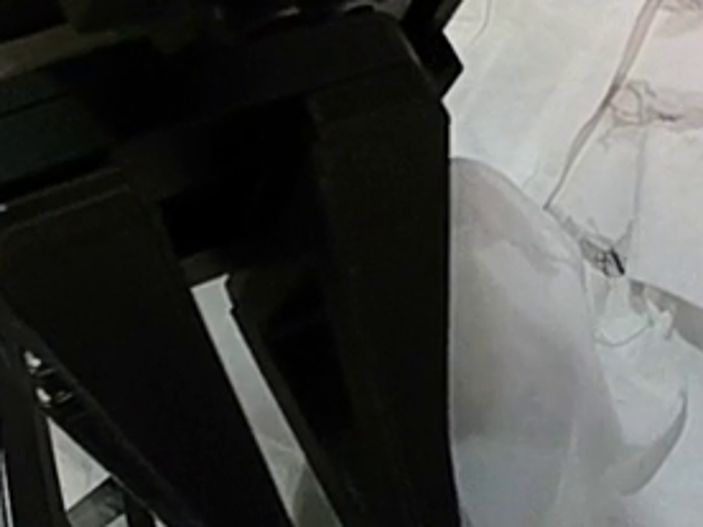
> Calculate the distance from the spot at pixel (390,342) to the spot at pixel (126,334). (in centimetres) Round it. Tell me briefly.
Around 3 cm.
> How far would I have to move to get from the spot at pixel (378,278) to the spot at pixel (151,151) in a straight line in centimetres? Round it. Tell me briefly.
approx 3 cm
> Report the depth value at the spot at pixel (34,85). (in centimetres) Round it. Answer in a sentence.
I'd say 10 cm.
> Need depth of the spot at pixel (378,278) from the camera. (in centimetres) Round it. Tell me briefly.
Looks like 11 cm.
